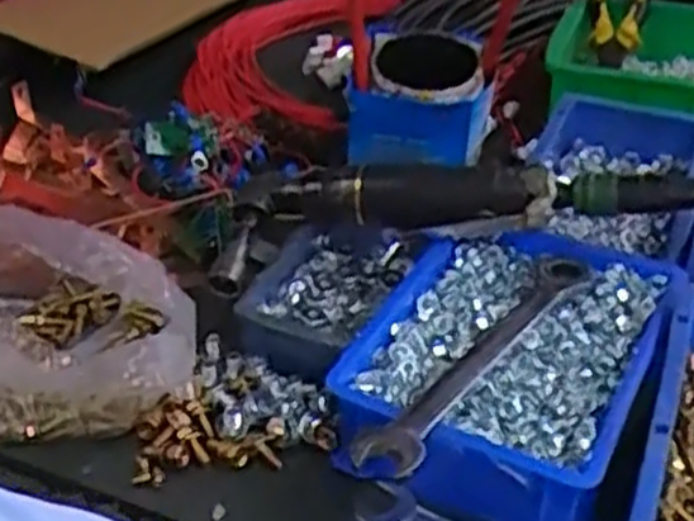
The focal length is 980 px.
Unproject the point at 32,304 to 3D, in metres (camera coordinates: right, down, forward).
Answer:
(-0.210, 0.030, 0.644)

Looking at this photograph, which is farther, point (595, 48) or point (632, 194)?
point (595, 48)

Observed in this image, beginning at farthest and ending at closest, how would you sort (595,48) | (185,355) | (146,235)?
1. (595,48)
2. (146,235)
3. (185,355)

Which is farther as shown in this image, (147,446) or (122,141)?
(122,141)

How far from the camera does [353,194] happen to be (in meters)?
0.619

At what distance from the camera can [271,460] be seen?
21.71 inches

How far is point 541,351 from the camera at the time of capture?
0.563m

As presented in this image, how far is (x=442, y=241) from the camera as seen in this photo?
0.610 m

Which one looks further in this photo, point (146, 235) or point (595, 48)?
point (595, 48)

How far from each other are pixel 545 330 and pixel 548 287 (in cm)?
3.8

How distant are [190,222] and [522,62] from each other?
1.289 ft

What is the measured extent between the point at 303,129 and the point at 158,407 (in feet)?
0.973

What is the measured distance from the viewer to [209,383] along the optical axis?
591mm

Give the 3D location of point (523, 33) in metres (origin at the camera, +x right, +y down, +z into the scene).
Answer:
(0.163, -0.210, 0.919)

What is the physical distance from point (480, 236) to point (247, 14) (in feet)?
1.361

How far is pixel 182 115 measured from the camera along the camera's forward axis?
680 millimetres

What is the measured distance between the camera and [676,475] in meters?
0.521

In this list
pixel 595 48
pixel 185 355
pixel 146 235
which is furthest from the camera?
pixel 595 48

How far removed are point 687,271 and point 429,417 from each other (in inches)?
7.90

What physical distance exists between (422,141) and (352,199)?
10.6 centimetres

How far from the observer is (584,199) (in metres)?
0.591

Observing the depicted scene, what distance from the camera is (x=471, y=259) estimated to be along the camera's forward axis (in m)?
0.618

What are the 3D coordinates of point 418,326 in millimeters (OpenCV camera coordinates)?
(41, 38, 573)
